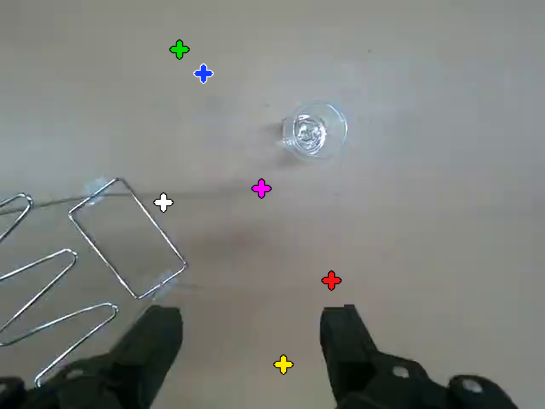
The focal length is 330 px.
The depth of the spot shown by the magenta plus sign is 58 cm.
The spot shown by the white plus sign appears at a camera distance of 58 cm.
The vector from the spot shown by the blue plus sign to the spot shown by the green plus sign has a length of 5 cm.
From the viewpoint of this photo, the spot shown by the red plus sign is 61 cm away.
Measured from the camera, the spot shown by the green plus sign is 54 cm away.
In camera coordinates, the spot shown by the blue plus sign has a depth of 54 cm.
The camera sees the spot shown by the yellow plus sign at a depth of 64 cm.
